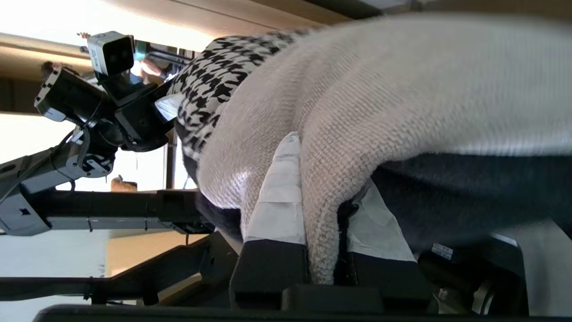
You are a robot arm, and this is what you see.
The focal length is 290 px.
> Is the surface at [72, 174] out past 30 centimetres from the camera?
yes
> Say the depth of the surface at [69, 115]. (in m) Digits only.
0.386
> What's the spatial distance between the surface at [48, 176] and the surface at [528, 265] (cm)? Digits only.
79.3
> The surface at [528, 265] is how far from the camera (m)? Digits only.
0.480
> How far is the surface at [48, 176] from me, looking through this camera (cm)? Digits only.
45.3
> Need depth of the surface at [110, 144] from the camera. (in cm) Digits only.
43.1
